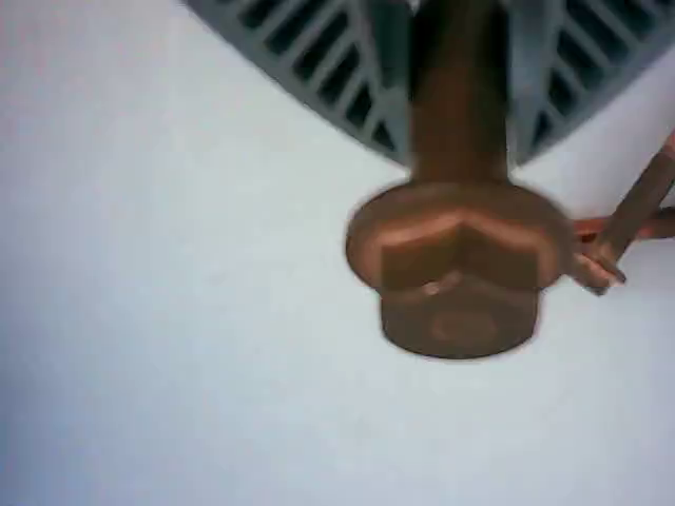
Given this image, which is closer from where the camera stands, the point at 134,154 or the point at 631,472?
the point at 631,472

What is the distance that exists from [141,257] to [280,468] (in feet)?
0.580

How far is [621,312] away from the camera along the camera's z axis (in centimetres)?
29.5

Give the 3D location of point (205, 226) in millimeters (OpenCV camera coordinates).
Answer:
(-97, -20, 350)

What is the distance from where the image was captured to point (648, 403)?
0.916 ft

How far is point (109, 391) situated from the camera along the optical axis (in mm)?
324

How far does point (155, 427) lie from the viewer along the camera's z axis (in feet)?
1.029

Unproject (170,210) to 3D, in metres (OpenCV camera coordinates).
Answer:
(-0.125, -0.032, 0.357)

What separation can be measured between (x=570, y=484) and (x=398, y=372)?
0.374 feet

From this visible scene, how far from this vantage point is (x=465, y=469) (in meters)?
0.283

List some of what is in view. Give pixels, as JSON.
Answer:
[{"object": "bolt", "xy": [458, 263]}]

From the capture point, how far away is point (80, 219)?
1.198 feet

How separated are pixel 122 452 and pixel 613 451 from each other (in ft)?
0.988

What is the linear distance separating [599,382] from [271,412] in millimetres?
202

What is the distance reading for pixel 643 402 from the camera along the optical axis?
28.0 centimetres

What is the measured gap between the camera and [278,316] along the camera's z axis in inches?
12.73
